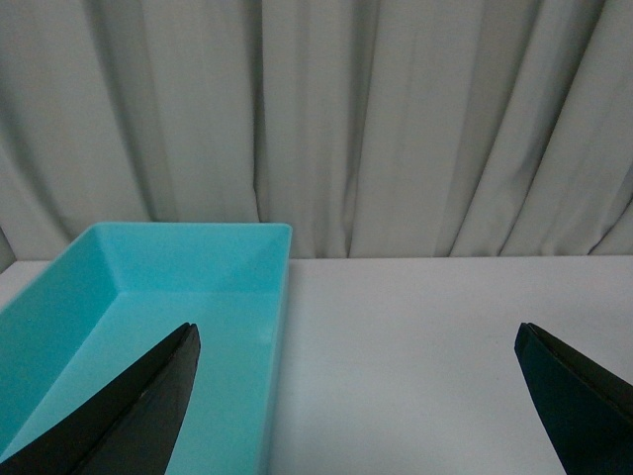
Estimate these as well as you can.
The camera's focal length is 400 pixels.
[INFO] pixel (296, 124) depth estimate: 467 mm
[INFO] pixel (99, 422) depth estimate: 66 mm
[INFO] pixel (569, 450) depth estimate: 83 mm
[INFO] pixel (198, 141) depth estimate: 474 mm
